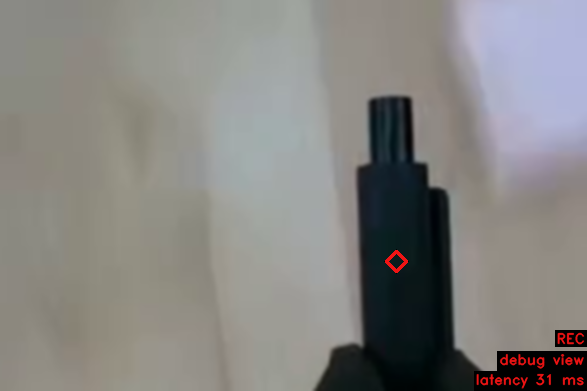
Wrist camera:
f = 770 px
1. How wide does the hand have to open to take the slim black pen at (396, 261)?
roughly 1.2 cm
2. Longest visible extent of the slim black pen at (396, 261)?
roughly 3.7 cm
